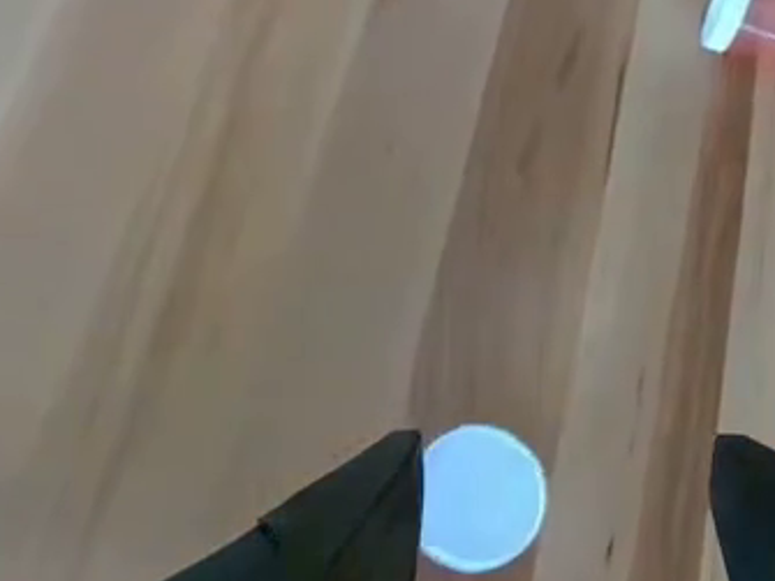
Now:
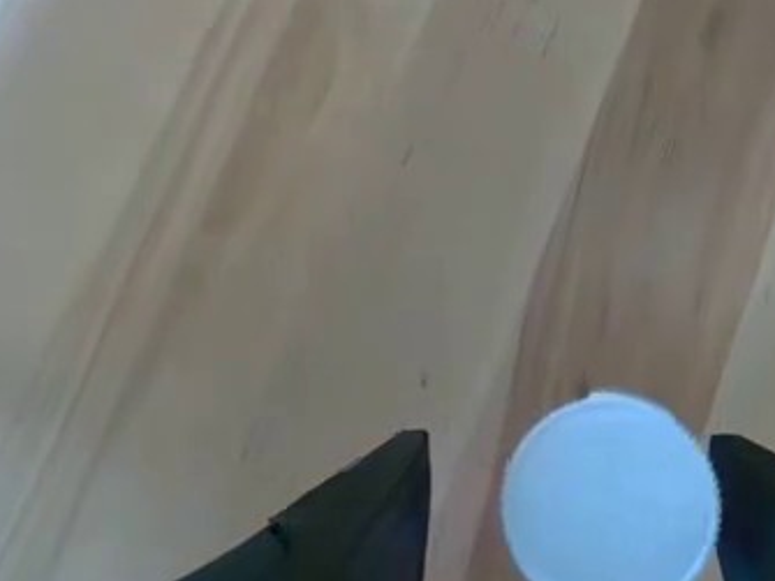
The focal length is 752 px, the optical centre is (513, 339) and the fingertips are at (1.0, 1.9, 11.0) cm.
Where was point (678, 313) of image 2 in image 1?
[527, 362]
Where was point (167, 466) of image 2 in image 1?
[142, 545]
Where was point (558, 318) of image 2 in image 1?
[437, 374]
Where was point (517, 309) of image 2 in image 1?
[405, 370]
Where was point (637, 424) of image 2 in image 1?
[492, 449]
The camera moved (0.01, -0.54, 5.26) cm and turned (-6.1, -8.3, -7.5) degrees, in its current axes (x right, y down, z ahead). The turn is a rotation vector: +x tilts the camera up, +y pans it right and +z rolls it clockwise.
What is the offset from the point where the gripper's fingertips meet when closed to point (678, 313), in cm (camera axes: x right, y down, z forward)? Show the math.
In image 1: (527, 362)
Lens distortion: small
With the camera's turn undone = (527, 362) rotated by (6.1, 8.3, 7.5) degrees = (639, 291)
Parallax in x = 639 - 678 = -39 px
Pixels from centre = 639 - 513 = 126 px
Depth = (focal length · move right - pixels from centre · move ahead) / parallax = (752 · 0.01 - 126 · 5.26) / (-39) = (7.52 - 662.76) / (-39) = -655.24 / (-39) = 16.8 cm
Right of the camera = (x - centre x) · depth / focal length = (678 - 513) · 16.8 / 752 = 3.7 cm
Down from the camera = (y - centre y) · depth / focal length = (313 - 339) · 16.8 / 752 = -0.6 cm
Offset = (right, down, depth) - fingertips = (3.7, -0.6, 16.8) - (1.0, 1.9, 11.0) = (2.7, -2.5, 5.8) cm
Between the fingers? no
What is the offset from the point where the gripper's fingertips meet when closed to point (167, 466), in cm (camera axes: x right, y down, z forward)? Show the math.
In image 1: (142, 545)
Lens distortion: small
With the camera's turn undone = (142, 545) rotated by (6.1, 8.3, 7.5) degrees = (258, 413)
Parallax in x = 258 - 167 = 91 px
Pixels from centre = 258 - 513 = -255 px
Depth = (focal length · move right - pixels from centre · move ahead) / parallax = (752 · 0.01 - (-255) · 5.26) / 91 = (7.52 - (-1341.3)) / 91 = 1348.82 / 91 = 14.8 cm
Right of the camera = (x - centre x) · depth / focal length = (167 - 513) · 14.8 / 752 = -6.8 cm
Down from the camera = (y - centre y) · depth / focal length = (466 - 339) · 14.8 / 752 = 2.5 cm
Offset = (right, down, depth) - fingertips = (-6.8, 2.5, 14.8) - (1.0, 1.9, 11.0) = (-7.8, 0.6, 3.8) cm
Between the fingers? no
